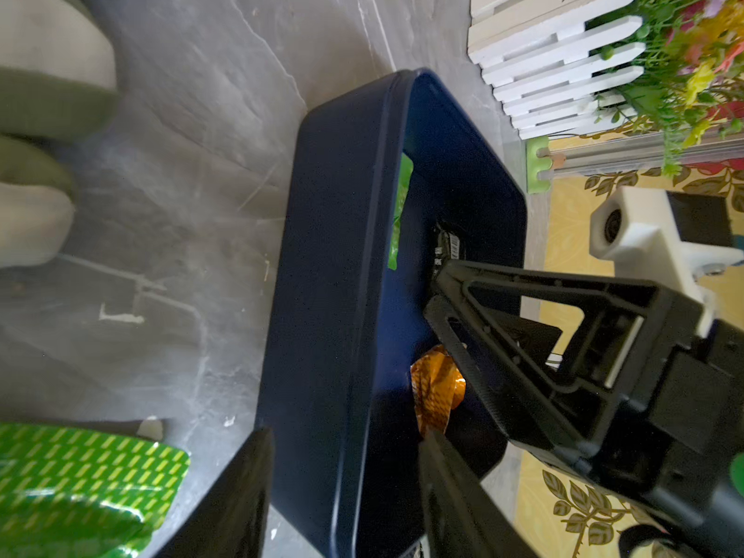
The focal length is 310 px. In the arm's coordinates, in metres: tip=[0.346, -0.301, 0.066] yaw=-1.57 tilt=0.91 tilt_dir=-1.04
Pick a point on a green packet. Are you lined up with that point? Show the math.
Green packet: at (1, 491)
Where the gripper would land if lowered straight down: (238, 388)
Offset right in the image ≈ -0.070 m
Offset up in the image ≈ -0.003 m
Image right, in the arm's axes = (cos(yaw), sin(yaw)) = (cos(-1.57), sin(-1.57)) = (0.001, -1.000)
Image up, in the arm's axes = (-sin(yaw), cos(yaw)) = (1.000, 0.001)
Move = offset right × image right + offset up × image up = -0.070 × (0.001, -1.000) + (-0.003) × (1.000, 0.001) = (-0.003, 0.070) m
Goal = tip + move = (0.346, -0.301) + (-0.003, 0.070) = (0.343, -0.231) m
Distance to move = √((-0.003)² + 0.070²) = 0.070 m
Lined up (within 0.02 m)? 0.070 ≥ 0.02, so no
